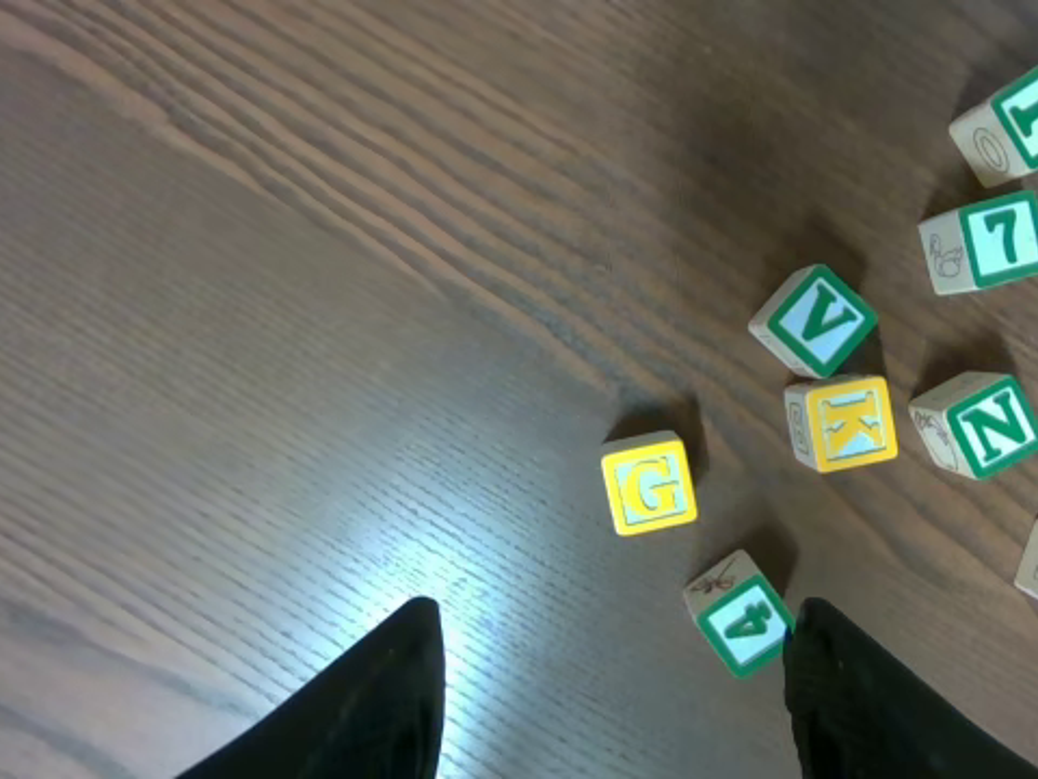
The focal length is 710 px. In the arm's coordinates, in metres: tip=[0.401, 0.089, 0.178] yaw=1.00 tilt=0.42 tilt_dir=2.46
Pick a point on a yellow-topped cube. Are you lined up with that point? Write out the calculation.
Yellow-topped cube: pixel (645, 472)
Going straight down, the gripper lands at: (584, 459)
Error right in the image ≈ 0.022 m
Error up in the image ≈ 0.000 m
Image right, in the arm's axes = (cos(yaw), sin(yaw)) = (cos(1.00), sin(1.00)) = (0.540, 0.841)
Image up, in the arm's axes = (-sin(yaw), cos(yaw)) = (-0.841, 0.540)
Move = error right × image right + error up × image up = 0.022 × (0.540, 0.841) + 0.000 × (-0.841, 0.540) = (0.012, 0.019) m
Goal = tip + move = (0.401, 0.089) + (0.012, 0.019) = (0.413, 0.108) m
Length of the move = √(0.012² + 0.019²) = 0.022 m
Lined up (within 0.02 m)? 0.022 ≥ 0.02, so no
